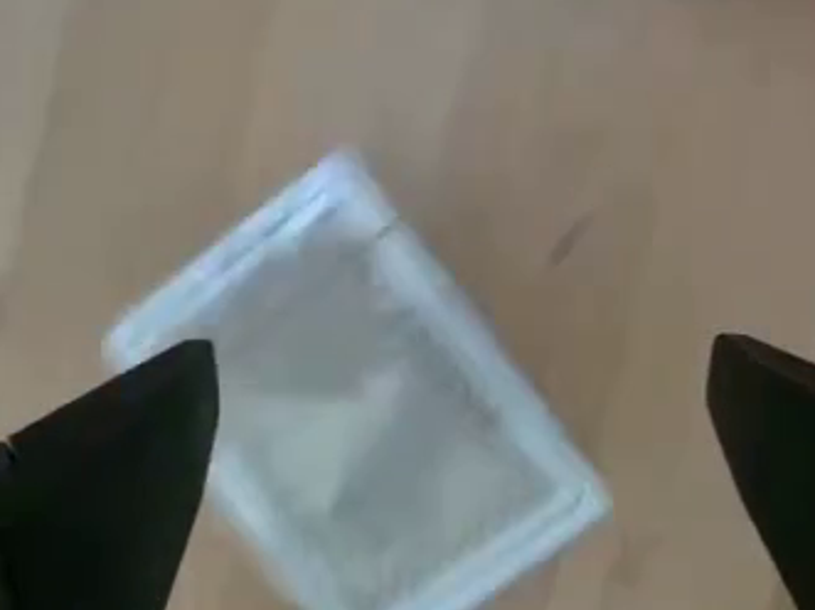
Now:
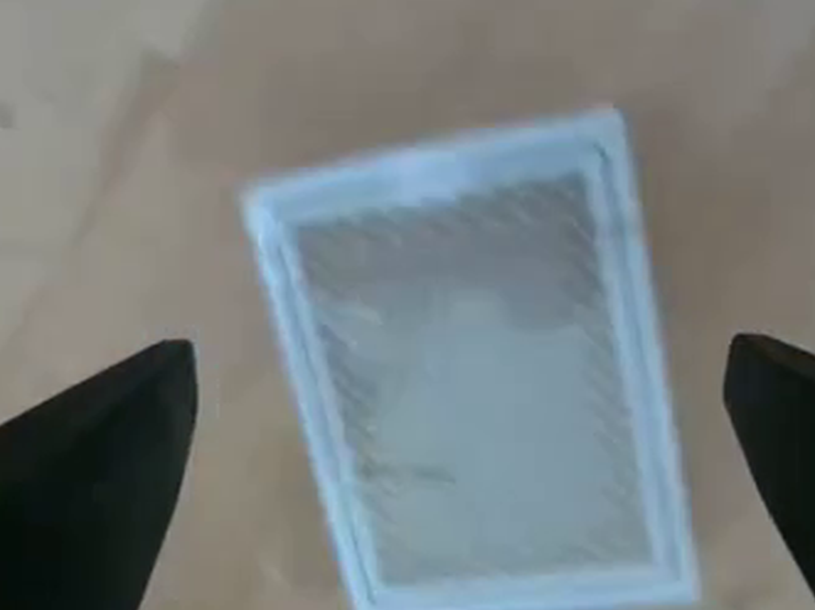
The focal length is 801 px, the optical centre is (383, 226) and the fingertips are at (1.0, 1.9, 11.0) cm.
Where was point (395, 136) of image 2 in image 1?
[198, 240]
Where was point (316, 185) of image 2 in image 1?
[155, 301]
